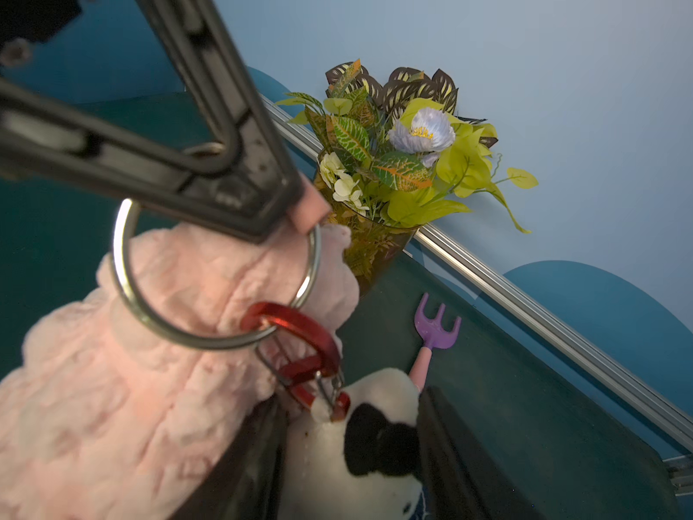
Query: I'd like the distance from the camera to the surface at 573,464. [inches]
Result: 17.6 inches
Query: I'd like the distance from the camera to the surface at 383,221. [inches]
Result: 14.7 inches
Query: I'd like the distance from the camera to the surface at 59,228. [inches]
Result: 14.5 inches
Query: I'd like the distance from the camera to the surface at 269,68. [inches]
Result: 22.9 inches
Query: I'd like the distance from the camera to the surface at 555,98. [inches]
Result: 15.2 inches
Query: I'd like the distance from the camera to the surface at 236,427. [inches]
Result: 2.8 inches
